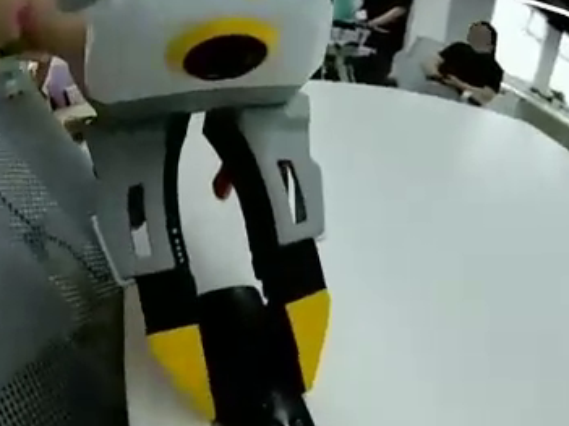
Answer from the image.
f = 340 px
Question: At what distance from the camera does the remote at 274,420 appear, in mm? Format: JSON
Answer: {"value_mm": 122}

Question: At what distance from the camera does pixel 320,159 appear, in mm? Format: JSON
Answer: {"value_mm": 375}

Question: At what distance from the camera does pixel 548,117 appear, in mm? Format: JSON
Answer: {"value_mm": 2335}

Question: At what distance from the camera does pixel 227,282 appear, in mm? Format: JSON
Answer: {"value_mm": 209}

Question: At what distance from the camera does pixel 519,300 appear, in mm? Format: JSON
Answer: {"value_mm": 221}

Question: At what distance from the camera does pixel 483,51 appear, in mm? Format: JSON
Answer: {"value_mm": 1795}

